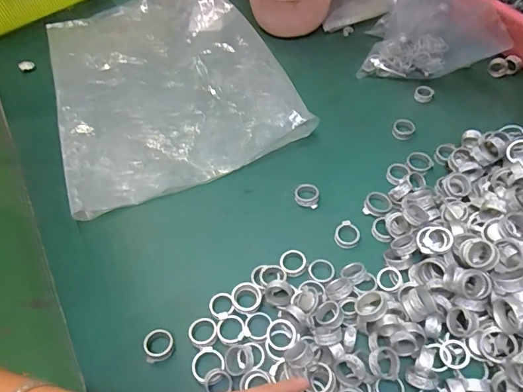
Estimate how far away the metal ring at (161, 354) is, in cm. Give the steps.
Edges: (158, 328), (158, 362)
True span ≈ 3.0 cm
Apparent span = 362 − 328 = 34 px
Focal length ≈ 430 px
Depth = focal length × true span ÷ apparent span = 430 × 3.0 ÷ 34 = 37.9 cm
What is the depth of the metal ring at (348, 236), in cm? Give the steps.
Edges: (347, 220), (347, 249)
True span ≈ 3.0 cm
Apparent span = 249 − 220 = 29 px
Depth = focal length × true span ÷ apparent span = 430 × 3.0 ÷ 29 = 44.5 cm
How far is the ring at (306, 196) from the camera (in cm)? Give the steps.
Edges: (294, 196), (319, 196)
True span ≈ 2.8 cm
Apparent span = 319 − 294 = 25 px
Depth = focal length × true span ÷ apparent span = 430 × 2.8 ÷ 25 = 48.2 cm
